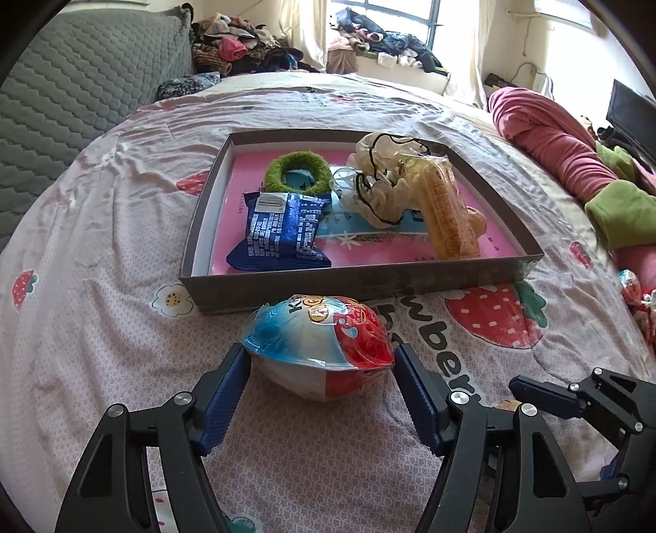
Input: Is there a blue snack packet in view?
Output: yes
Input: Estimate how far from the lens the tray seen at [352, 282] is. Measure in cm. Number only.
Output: 15.2
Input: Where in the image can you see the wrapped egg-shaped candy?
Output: [317, 349]
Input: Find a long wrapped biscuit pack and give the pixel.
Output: [449, 209]
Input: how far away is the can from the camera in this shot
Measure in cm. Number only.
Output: no can visible
